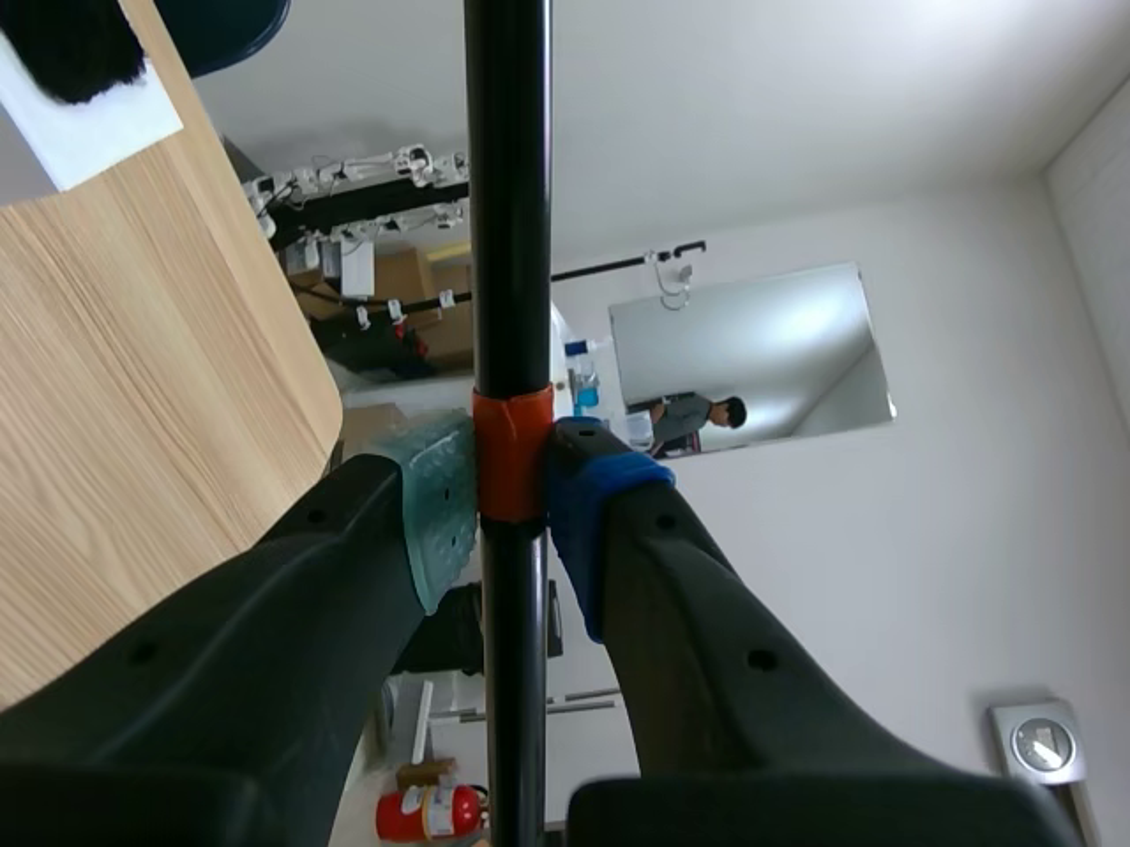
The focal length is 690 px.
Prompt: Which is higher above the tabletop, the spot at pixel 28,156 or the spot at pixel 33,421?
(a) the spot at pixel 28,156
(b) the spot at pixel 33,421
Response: (a) the spot at pixel 28,156

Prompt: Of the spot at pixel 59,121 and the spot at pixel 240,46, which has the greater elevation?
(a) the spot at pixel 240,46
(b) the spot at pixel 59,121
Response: (b) the spot at pixel 59,121

